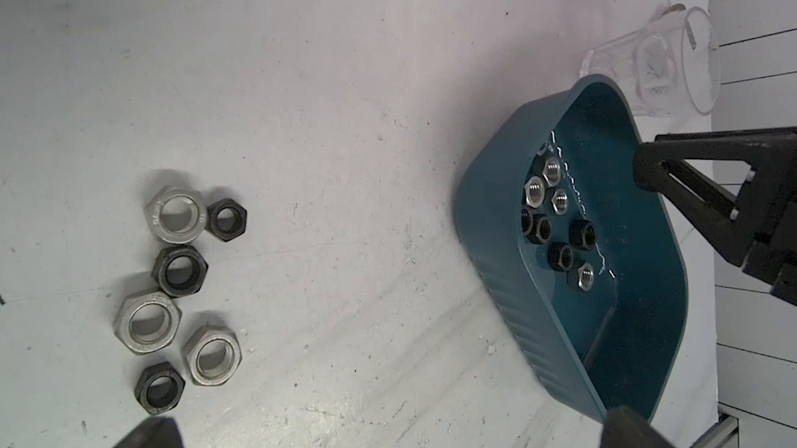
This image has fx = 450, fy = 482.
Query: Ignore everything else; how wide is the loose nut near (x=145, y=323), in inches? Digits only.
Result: 1.0
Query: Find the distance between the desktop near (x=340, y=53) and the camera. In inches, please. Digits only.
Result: 10.5
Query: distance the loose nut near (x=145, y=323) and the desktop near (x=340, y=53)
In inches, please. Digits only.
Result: 6.6
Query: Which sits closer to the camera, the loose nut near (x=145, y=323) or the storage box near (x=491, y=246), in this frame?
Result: loose nut
